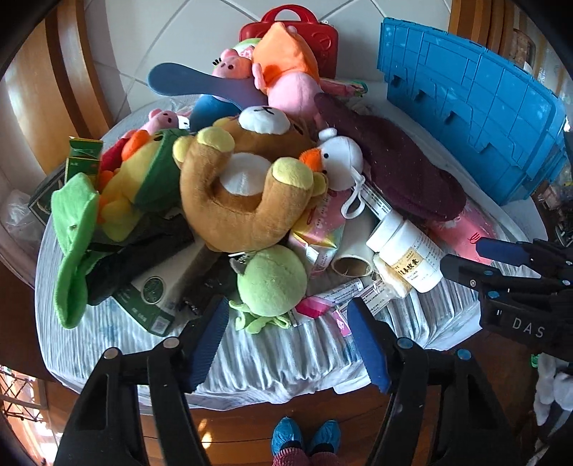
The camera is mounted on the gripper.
nearer item, the spot at pixel (215,336) vs the spot at pixel (239,258): spot at pixel (215,336)
camera-to-spot at pixel (318,299) distance (millimetres): 220
nearer the camera, the spot at pixel (295,352) or the spot at pixel (380,79): spot at pixel (295,352)
estimated depth of the spot at pixel (254,198) (millimetres): 169
line length the spot at pixel (254,198) to the spot at pixel (215,336) (millimetres): 110
